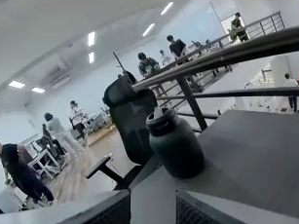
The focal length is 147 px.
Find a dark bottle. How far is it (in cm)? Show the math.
Position in the image: (175, 139)
Endpoints: (155, 153), (193, 131)
Span in pixels = sqrt((193 - 155)^2 + (153 - 131)^2) = 44 px
True span: about 12.0 cm
Depth = focal length * true span / span in pixels = 147 * 12.0 / 44 = 40.1 cm
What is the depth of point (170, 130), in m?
0.377
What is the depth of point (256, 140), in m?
0.377
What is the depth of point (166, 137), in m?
0.377
